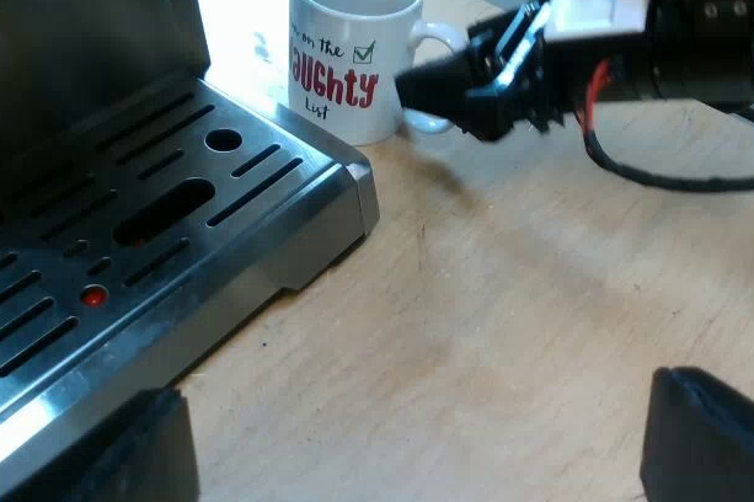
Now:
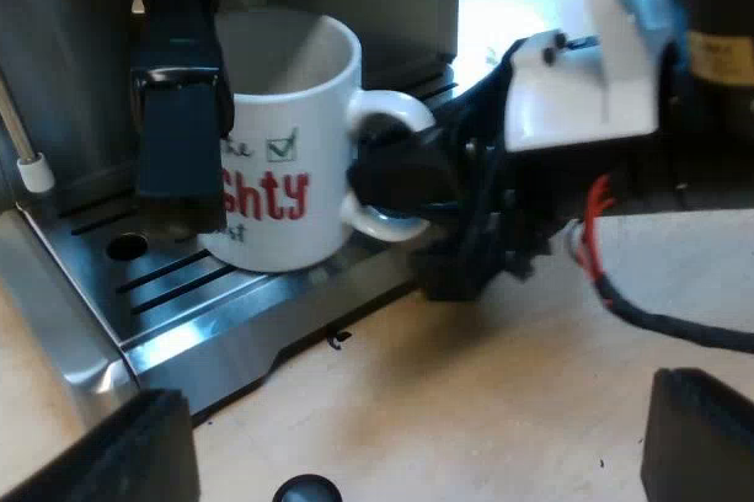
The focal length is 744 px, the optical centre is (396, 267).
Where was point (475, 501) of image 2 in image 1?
out of view
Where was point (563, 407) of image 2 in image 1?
[376, 489]
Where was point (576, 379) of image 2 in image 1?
[387, 449]
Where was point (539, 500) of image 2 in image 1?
out of view
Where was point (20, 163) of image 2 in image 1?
out of view
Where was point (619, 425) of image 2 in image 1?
[437, 496]
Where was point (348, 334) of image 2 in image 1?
hidden
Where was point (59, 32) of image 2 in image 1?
out of view
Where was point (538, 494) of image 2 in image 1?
out of view
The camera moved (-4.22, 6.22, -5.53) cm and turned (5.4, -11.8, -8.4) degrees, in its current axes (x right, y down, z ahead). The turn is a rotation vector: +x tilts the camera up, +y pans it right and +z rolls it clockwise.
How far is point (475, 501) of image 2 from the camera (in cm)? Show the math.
Same point in image 1: out of view, so can't triangulate
Depth by eye ≈ 33.6 cm
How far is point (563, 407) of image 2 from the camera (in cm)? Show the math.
Same point in image 1: (376, 489)
Lens distortion: small
Corrected for the turn = (376, 489) rotated by (-5.4, 11.8, 8.4) degrees = (493, 577)
Disparity in y = 577 - 407 = 170 px
Pixels from centre = 577 - 267 = 310 px
Depth = (focal length * move down - pixels from centre * move ahead) / disparity = (744 * 6.22 - 310 * (-5.53)) / 170 = (4627.68 - (-1714.3)) / 170 = 6341.98 / 170 = 37.3 cm
